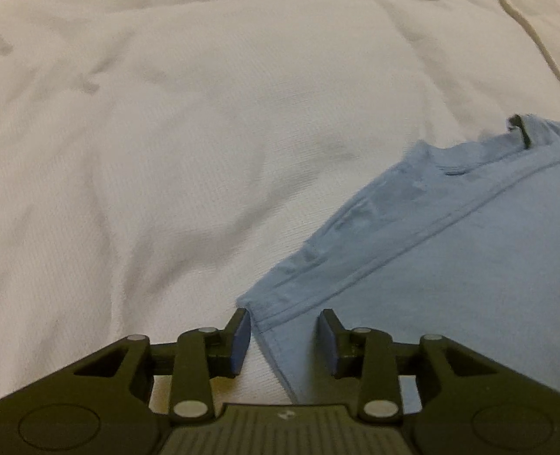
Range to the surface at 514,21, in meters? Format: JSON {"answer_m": 0.320}
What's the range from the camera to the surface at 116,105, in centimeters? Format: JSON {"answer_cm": 18.6}
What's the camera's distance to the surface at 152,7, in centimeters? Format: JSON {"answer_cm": 21.7}
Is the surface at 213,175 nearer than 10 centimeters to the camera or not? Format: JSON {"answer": false}
